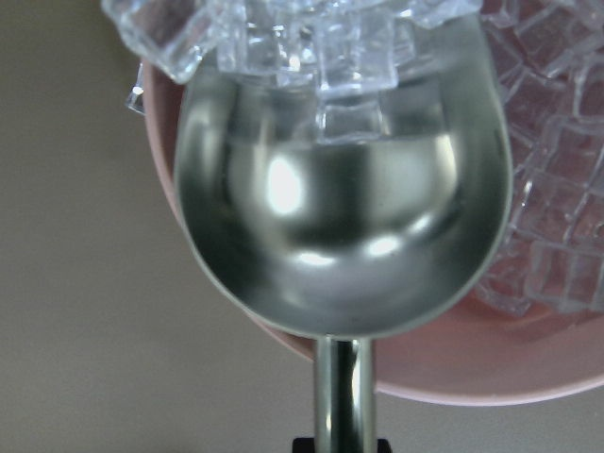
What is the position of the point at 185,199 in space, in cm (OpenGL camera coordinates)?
(-3.6, 0.8, -13.5)

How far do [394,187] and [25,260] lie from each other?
20.6 centimetres

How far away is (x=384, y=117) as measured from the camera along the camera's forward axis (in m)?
0.141

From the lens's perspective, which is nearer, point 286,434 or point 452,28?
point 452,28

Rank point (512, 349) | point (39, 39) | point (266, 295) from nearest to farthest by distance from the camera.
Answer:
point (266, 295) < point (512, 349) < point (39, 39)

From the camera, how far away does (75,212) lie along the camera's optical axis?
0.233 meters

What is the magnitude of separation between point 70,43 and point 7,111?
1.95 inches

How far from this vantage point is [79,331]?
236mm

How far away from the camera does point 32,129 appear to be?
0.230 metres

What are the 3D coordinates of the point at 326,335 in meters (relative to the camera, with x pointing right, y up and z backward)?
(0.006, -0.030, -0.119)

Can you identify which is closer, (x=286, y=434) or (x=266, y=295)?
(x=266, y=295)

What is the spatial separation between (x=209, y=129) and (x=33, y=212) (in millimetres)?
149

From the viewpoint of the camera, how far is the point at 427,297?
12.5cm

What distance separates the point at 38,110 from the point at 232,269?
0.171 metres

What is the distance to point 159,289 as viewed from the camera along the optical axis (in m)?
0.234

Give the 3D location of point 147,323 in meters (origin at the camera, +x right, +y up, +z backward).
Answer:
(-0.084, -0.053, -0.235)

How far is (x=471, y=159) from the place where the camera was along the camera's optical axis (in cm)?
13.5

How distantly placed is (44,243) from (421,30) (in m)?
0.213

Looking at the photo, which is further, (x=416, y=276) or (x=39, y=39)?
(x=39, y=39)

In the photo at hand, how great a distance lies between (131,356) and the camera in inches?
9.31

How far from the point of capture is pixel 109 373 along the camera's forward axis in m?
0.237

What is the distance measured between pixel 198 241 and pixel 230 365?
126mm

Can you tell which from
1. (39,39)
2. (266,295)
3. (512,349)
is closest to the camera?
(266,295)
